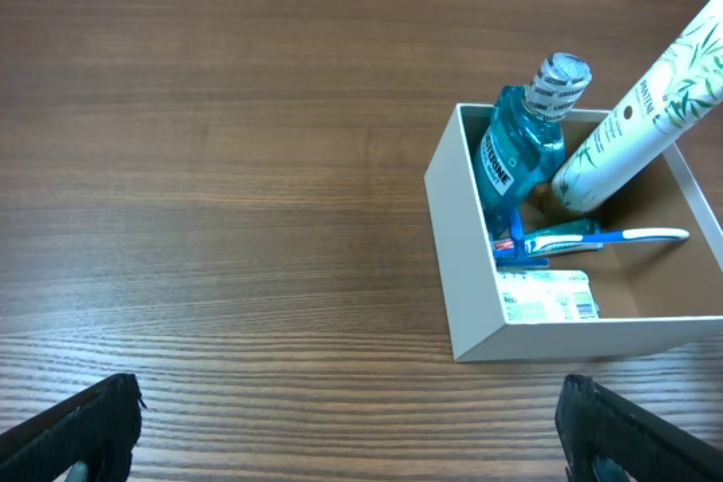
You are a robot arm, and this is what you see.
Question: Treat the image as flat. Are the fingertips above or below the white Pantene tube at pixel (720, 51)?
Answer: In the image, the fingertips are below the white Pantene tube at pixel (720, 51).

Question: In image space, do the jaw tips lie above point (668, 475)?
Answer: Yes.

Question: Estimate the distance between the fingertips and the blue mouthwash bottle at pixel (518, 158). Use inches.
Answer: The blue mouthwash bottle at pixel (518, 158) is 10 in away.

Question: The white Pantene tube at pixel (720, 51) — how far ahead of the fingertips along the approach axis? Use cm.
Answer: Close to 22 cm.

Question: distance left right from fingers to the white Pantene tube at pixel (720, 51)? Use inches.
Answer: Just about 9 in right.

